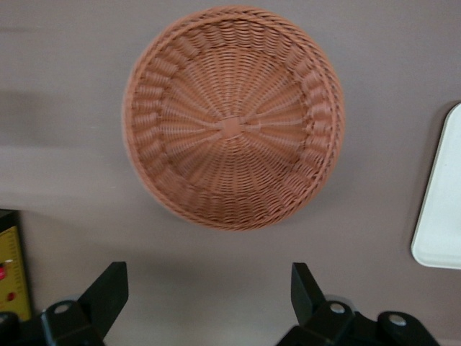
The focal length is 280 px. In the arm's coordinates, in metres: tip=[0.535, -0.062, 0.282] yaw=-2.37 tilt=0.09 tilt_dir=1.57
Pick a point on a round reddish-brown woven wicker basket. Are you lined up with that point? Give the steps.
Round reddish-brown woven wicker basket: pixel (234, 111)
Spot straight below the gripper: (234, 169)
Offset right in the image: about 0.002 m
Offset up in the image: about 0.088 m
Image right, in the arm's axes = (cos(yaw), sin(yaw)) = (cos(-2.37), sin(-2.37)) = (-0.717, -0.697)
Image up, in the arm's axes = (-sin(yaw), cos(yaw)) = (0.697, -0.717)
Move = offset right * image right + offset up * image up = 0.002 * (-0.717, -0.697) + 0.088 * (0.697, -0.717) = (0.060, -0.064) m
New position = tip + move = (0.535, -0.062) + (0.060, -0.064) = (0.595, -0.126) m
Length of the move = sqrt(0.060^2 + (-0.064)^2) = 0.088 m
Lined up (within 0.02 m)? 0.088 >= 0.02, so no
